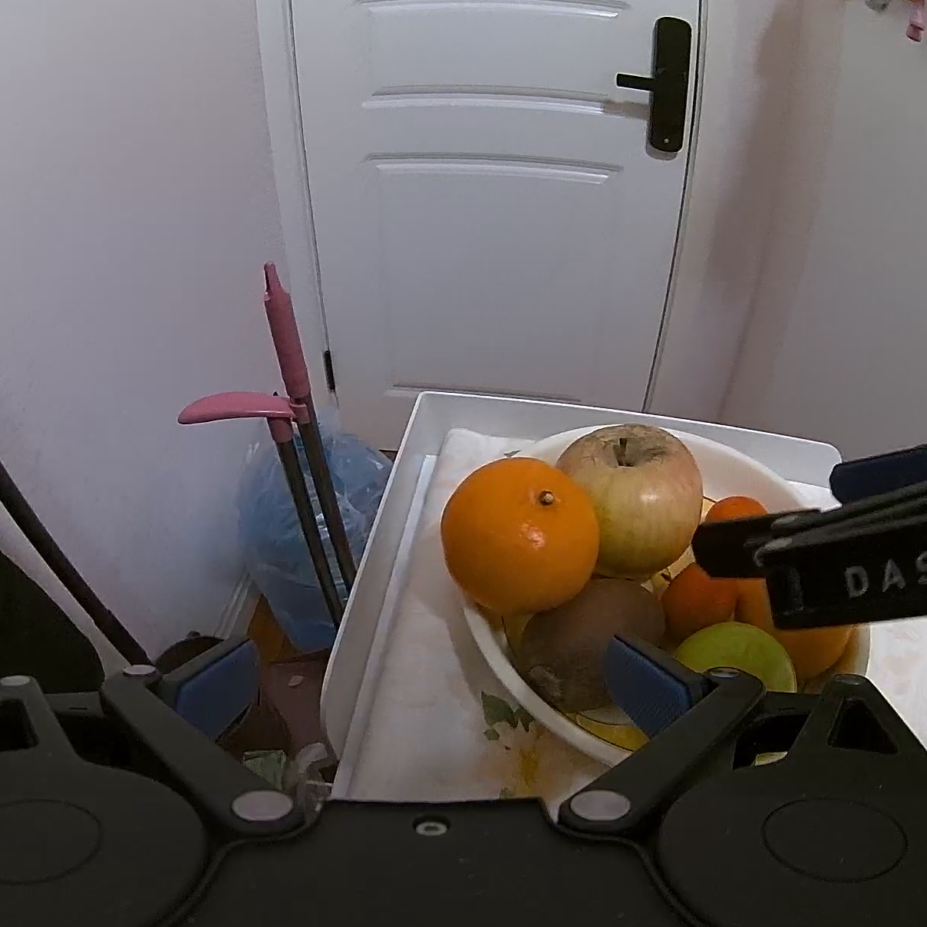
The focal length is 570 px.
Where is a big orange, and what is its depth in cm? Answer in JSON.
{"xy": [518, 528], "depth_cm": 19.5}
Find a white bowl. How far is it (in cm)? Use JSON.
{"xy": [727, 473], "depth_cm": 29.0}
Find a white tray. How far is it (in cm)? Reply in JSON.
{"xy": [364, 635], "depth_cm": 22.6}
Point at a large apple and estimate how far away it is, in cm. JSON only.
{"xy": [638, 473], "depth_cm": 22.8}
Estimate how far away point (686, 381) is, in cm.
120.3
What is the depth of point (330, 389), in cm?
138.8
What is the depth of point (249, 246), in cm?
97.0
